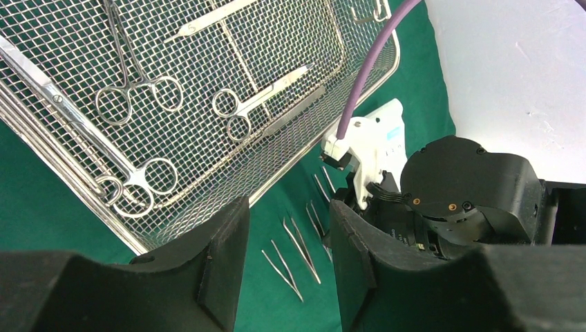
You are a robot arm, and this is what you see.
The camera sees the spot at (39, 96) at a depth of 0.194 m.
Measured in 3D, the distance from the spot at (186, 284) to the spot at (452, 103) is 0.696 m.
The camera sees the spot at (186, 284) at a depth of 0.062 m.
